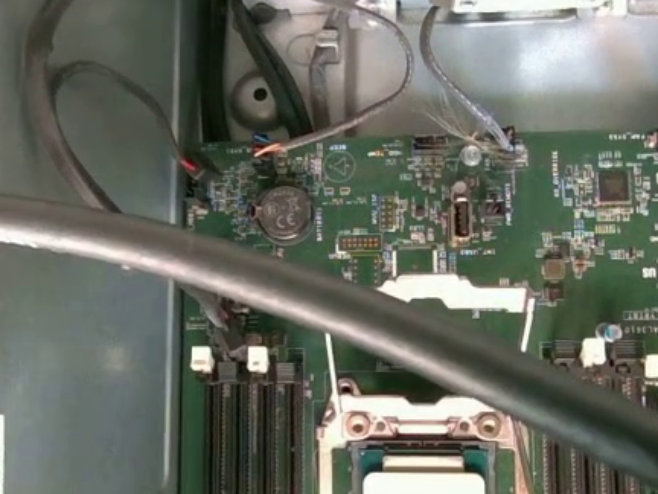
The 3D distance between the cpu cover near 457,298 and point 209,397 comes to 10.4 centimeters.
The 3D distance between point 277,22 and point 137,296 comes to 13.7 centimeters.
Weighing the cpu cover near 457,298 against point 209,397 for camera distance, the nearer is the cpu cover near 457,298.
